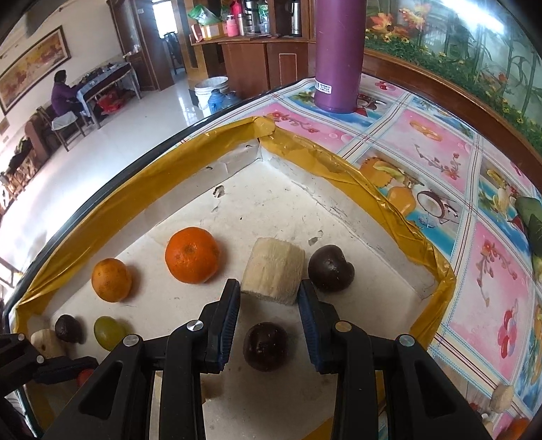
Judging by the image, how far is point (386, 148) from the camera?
0.211m

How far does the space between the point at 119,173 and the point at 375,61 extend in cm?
113.6

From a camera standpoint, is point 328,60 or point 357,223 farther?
point 328,60

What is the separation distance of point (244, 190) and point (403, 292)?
0.459ft

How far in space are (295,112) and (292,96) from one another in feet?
0.144

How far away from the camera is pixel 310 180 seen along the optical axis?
15.4 centimetres

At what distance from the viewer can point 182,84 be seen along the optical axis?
8.826 feet

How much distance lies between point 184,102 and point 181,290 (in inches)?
107.04

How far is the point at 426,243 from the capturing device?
9.8 centimetres

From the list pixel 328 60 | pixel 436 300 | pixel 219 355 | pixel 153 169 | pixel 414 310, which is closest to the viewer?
pixel 219 355

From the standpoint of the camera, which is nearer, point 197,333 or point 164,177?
point 197,333

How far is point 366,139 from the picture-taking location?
219mm

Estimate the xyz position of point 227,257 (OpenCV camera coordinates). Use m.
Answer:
(-0.029, 0.026, 0.143)

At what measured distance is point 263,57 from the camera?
100.0 cm

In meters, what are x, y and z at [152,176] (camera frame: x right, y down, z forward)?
(-0.084, -0.032, 0.136)

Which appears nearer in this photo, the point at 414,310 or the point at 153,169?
the point at 414,310

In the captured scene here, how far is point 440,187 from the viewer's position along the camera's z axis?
0.174 meters

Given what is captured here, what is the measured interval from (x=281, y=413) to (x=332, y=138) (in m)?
0.247

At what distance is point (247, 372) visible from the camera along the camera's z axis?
100mm

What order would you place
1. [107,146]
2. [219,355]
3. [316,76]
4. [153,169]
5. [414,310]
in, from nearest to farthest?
[219,355] < [414,310] < [153,169] < [316,76] < [107,146]

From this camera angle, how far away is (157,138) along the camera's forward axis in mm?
1732

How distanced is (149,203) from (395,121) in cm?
31.4

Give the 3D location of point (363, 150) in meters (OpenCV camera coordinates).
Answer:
(0.099, -0.075, 0.208)
